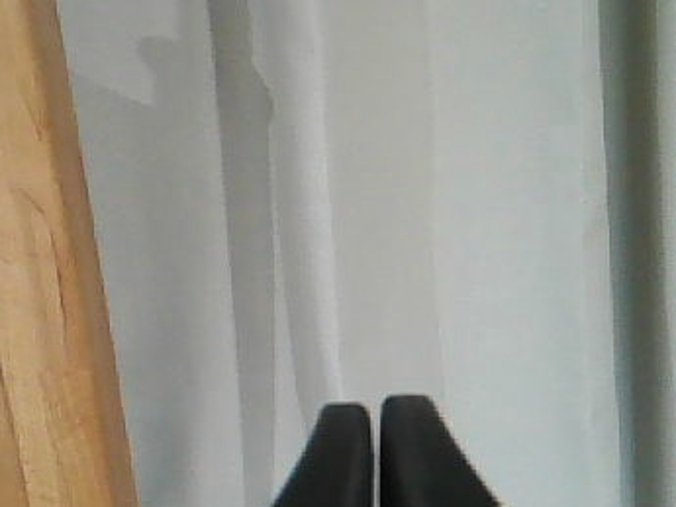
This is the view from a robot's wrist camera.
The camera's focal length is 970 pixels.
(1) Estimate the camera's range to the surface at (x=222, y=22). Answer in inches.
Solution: 29.6
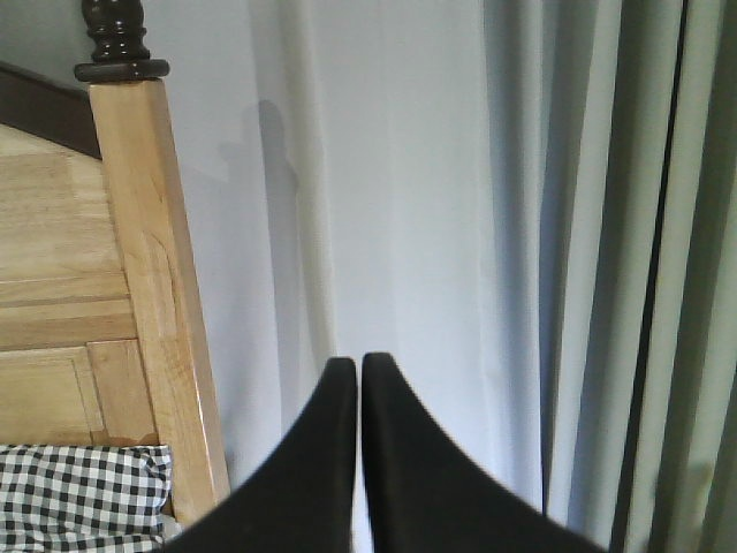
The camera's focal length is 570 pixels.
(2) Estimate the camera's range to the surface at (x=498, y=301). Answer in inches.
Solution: 30.9
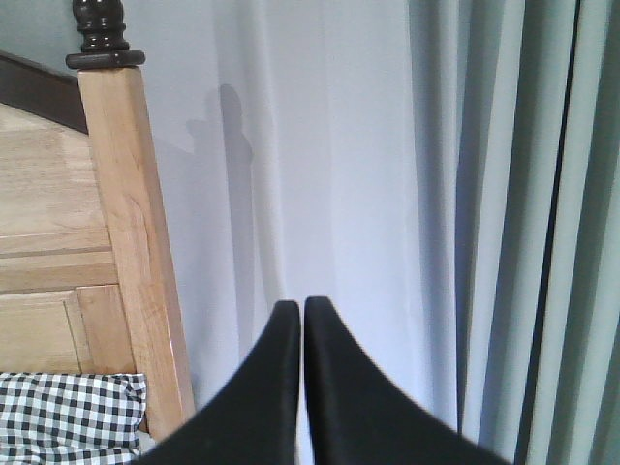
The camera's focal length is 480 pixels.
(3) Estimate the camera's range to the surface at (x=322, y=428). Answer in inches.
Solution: 3.2
